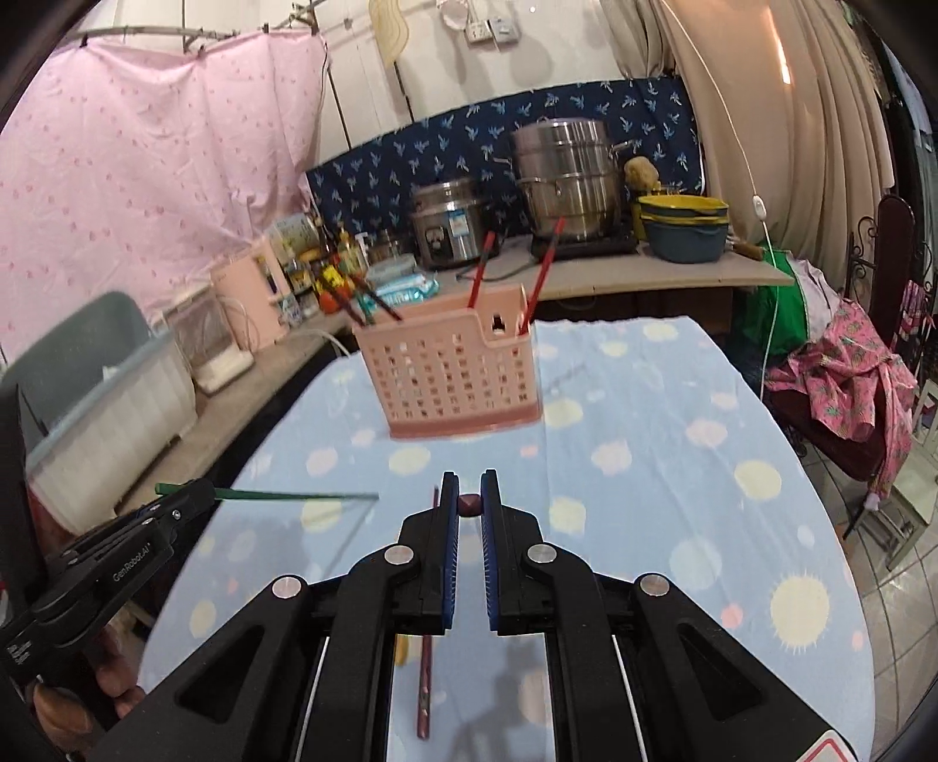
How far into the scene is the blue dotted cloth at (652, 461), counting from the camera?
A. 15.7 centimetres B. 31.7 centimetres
B
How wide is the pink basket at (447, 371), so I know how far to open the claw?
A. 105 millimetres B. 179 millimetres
B
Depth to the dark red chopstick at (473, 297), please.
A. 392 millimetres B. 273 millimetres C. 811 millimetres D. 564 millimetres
A
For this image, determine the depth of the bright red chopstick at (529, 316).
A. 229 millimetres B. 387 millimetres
B
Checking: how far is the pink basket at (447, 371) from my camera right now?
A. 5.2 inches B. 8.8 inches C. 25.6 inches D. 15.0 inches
D
